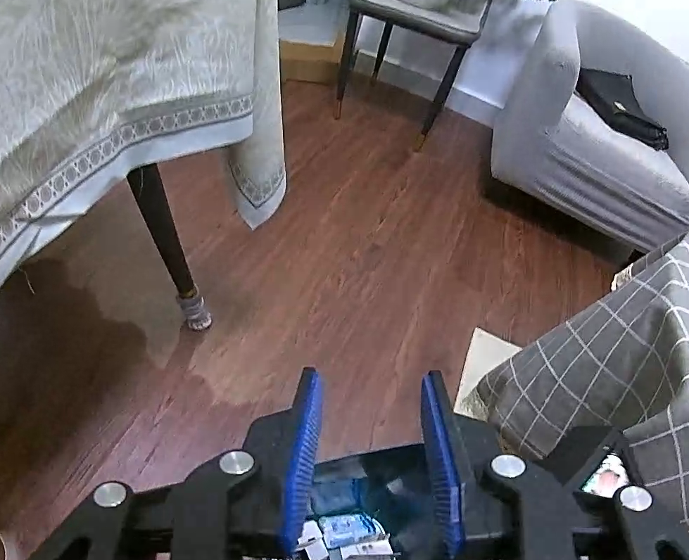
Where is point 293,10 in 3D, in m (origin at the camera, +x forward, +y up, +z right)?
(2.294, 1.664, -0.343)

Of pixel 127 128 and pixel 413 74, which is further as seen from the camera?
pixel 413 74

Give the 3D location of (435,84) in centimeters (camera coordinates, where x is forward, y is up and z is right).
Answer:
(162.5, 80.8, 36.5)

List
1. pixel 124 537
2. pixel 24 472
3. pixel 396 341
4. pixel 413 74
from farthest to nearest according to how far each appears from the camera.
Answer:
pixel 413 74 > pixel 396 341 > pixel 24 472 > pixel 124 537

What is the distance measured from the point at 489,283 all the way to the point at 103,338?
0.860 meters

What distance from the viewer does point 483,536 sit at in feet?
0.211

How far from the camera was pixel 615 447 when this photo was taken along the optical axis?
17.4 cm

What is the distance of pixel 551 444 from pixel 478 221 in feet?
2.896

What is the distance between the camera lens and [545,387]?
38.3cm

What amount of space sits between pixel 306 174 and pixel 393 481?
0.849 m

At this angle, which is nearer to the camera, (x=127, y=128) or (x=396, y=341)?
(x=127, y=128)

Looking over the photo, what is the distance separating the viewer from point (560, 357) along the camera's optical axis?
1.253ft

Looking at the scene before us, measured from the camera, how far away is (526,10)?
1278mm

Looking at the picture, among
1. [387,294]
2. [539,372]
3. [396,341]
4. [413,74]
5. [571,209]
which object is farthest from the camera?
[413,74]

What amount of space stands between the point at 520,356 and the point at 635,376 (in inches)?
7.02

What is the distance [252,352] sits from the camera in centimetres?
76.6

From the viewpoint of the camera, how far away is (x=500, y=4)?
130.3 cm

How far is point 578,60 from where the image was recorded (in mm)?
843

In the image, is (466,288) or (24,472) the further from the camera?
(466,288)

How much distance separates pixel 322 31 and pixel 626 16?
155.2cm

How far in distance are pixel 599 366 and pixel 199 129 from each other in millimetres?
425

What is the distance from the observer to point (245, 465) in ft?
0.270

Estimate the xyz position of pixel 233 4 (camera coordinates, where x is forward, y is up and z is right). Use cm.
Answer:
(31.7, 24.2, -10.2)
